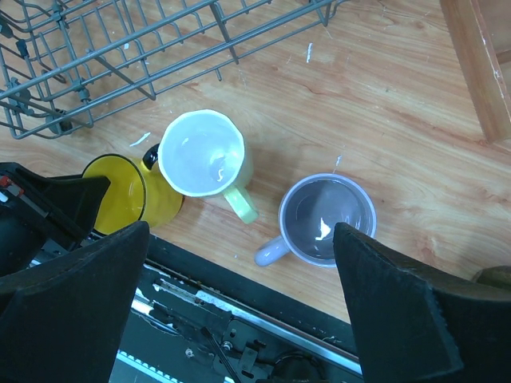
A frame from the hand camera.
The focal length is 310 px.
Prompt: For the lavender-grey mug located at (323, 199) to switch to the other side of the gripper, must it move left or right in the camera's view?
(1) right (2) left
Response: (2)

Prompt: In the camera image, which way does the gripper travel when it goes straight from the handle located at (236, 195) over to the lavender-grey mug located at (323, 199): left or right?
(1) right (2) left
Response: (1)

